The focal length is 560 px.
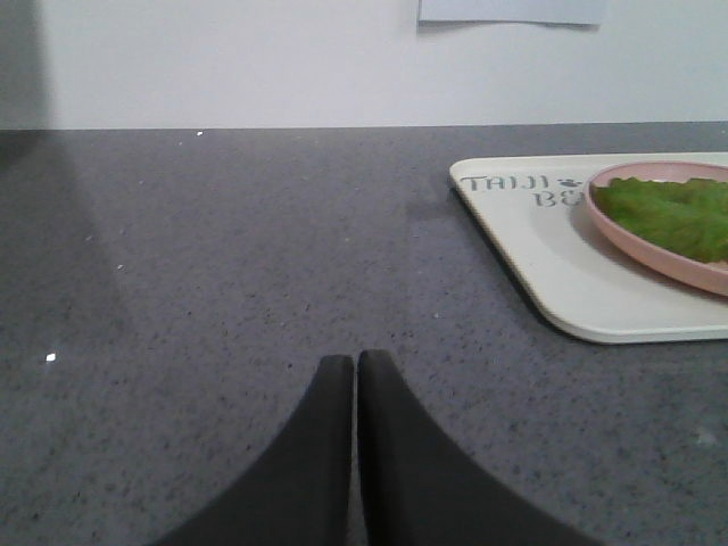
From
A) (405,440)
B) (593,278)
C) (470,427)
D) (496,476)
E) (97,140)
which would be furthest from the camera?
(97,140)

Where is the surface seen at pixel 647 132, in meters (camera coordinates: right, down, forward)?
(0.341, -0.130, 0.654)

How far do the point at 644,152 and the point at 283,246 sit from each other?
0.411 metres

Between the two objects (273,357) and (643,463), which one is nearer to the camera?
(643,463)

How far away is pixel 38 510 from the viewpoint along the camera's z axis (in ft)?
0.691

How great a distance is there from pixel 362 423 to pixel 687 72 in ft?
2.363

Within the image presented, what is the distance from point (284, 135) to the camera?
0.633m

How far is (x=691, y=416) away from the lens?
0.256m

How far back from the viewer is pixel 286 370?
279mm

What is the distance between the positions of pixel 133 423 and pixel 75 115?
0.490m

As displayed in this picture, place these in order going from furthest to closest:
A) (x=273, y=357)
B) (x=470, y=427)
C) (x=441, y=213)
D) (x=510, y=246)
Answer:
(x=441, y=213) > (x=510, y=246) > (x=273, y=357) > (x=470, y=427)

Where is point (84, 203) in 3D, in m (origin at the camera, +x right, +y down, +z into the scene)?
(-0.217, -0.034, 0.459)

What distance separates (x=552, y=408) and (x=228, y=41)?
50.8 centimetres

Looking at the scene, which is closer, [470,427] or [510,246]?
[470,427]

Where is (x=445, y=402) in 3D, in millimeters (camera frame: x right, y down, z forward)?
(43, 73, 261)

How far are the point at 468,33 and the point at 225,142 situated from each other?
11.46 inches

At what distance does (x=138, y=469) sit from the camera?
22.7 centimetres

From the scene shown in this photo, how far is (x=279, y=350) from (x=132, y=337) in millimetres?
81

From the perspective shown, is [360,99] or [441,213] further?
[360,99]

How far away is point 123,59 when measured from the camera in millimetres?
606

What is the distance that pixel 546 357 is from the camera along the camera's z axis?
29.3 centimetres

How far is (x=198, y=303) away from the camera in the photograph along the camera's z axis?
0.331m

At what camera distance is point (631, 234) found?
366 mm
